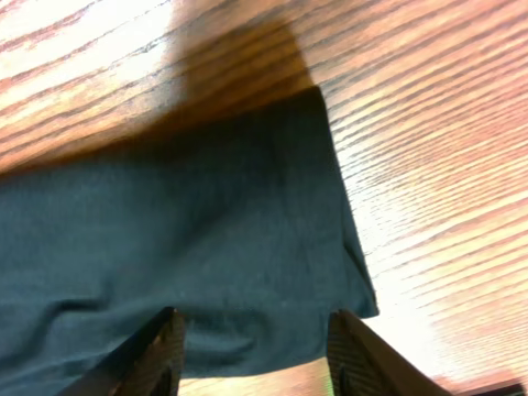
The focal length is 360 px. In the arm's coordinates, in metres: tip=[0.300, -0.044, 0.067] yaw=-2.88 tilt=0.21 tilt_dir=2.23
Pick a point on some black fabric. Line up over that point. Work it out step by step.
Black fabric: at (199, 226)
Spot straight below the gripper: (241, 183)
Offset right in the picture ≈ -0.020 m
Offset up in the picture ≈ -0.020 m
Picture right, in the arm's axes = (cos(yaw), sin(yaw)) = (cos(-2.88), sin(-2.88)) = (-0.966, -0.259)
Picture up, in the arm's axes = (-sin(yaw), cos(yaw)) = (0.259, -0.966)
Move = offset right × picture right + offset up × picture up = -0.020 × (-0.966, -0.259) + (-0.020) × (0.259, -0.966) = (0.014, 0.025) m
Goal = tip + move = (0.300, -0.044) + (0.014, 0.025) = (0.314, -0.019) m
Distance to move = √(0.014² + 0.025²) = 0.029 m
Already lined up (within 0.02 m)? 0.029 ≥ 0.02, so no
